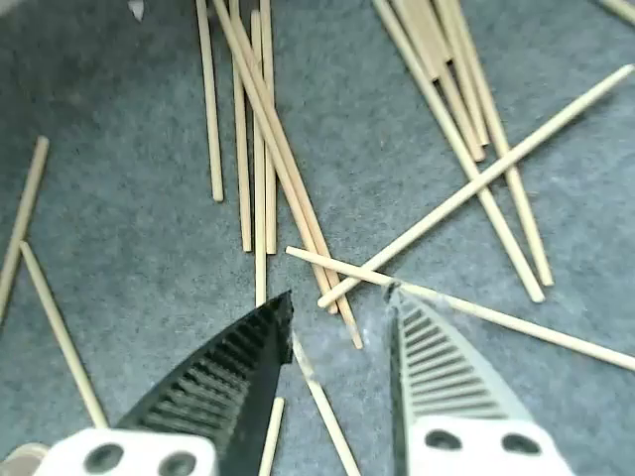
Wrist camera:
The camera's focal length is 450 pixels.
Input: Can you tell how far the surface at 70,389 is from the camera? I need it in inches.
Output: Roughly 9.4 inches
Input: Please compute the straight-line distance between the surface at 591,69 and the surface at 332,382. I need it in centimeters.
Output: Roughly 19.8 centimeters
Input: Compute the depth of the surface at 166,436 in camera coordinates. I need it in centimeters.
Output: Roughly 7.6 centimeters
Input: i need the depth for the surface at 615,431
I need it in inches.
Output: Roughly 8.5 inches
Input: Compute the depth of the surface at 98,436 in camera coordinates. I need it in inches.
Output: Roughly 3.0 inches
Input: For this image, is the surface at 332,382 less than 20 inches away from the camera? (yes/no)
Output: Yes
